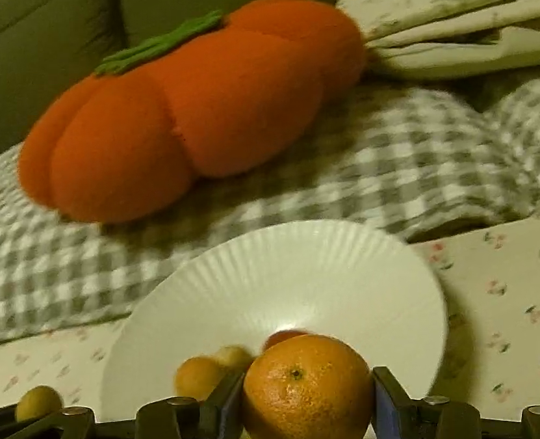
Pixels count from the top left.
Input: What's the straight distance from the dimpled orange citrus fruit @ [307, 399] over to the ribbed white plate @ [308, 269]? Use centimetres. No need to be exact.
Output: approx. 22 cm
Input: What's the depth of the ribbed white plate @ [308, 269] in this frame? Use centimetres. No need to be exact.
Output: approx. 33 cm
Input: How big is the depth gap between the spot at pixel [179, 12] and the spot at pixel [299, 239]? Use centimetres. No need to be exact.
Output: approx. 48 cm
